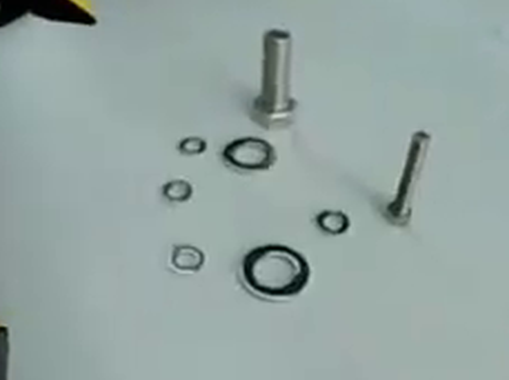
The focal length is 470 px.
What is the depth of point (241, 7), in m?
0.523
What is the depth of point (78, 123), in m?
0.338
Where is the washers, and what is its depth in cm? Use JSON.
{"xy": [274, 272], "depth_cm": 23.4}
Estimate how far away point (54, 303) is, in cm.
21.4
